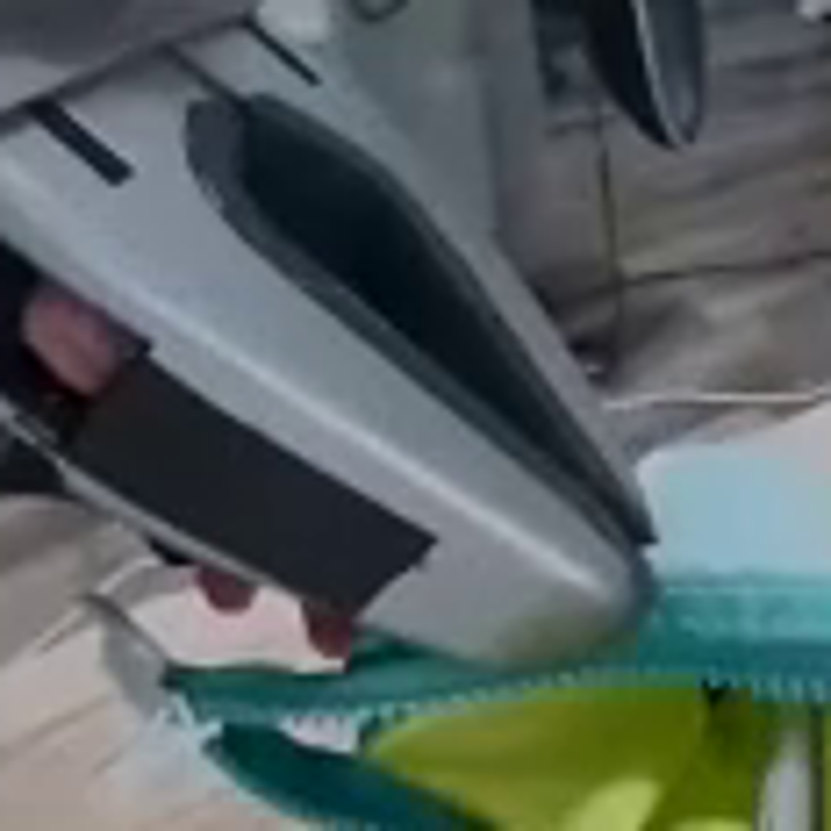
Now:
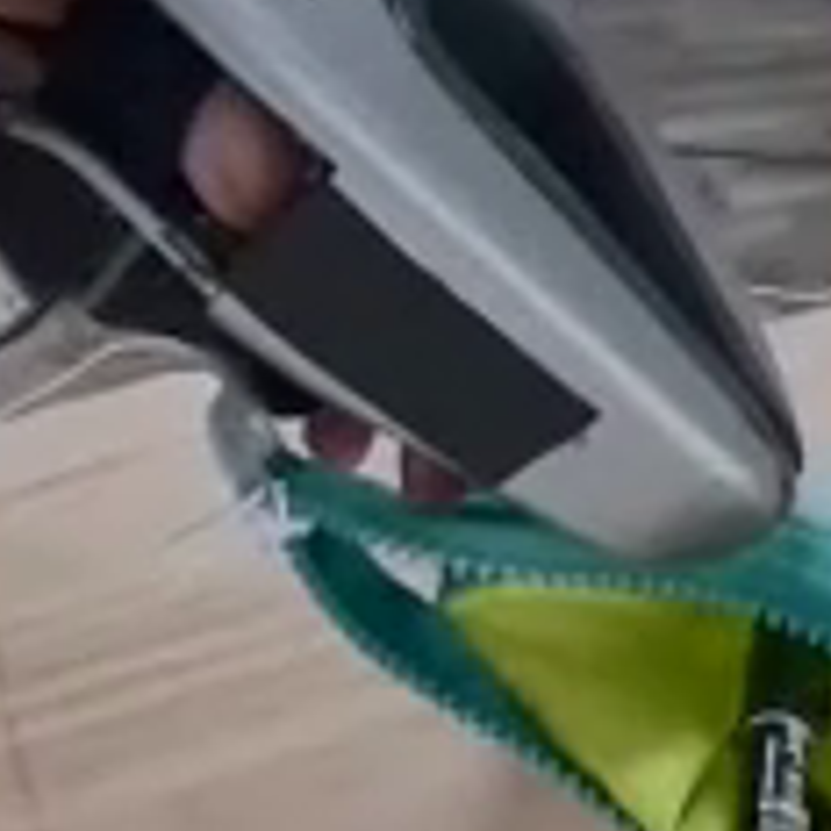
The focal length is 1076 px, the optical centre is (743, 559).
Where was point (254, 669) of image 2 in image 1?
out of view
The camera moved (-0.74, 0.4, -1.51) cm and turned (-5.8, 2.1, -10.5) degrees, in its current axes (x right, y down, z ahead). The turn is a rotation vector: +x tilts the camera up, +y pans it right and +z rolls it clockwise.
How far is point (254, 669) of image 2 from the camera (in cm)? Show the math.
Same point in image 1: out of view, so can't triangulate
Depth by eye ≈ 29.1 cm
